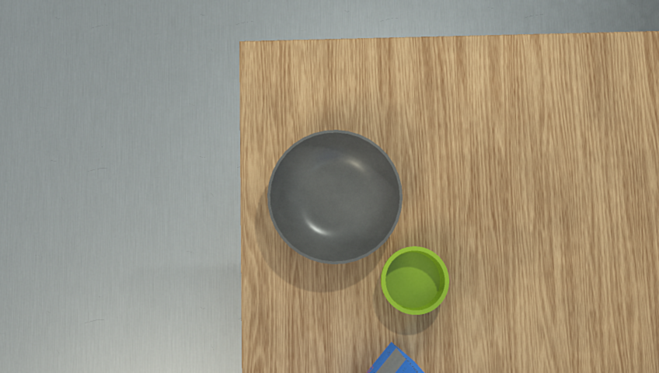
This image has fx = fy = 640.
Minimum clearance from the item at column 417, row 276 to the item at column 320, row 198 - 2 cm
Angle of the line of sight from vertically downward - 7°
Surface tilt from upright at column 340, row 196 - 90°
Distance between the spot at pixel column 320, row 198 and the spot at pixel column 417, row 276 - 14 cm
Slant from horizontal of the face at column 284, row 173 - 56°
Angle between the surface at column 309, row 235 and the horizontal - 36°
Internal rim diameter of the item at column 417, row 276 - 6 cm
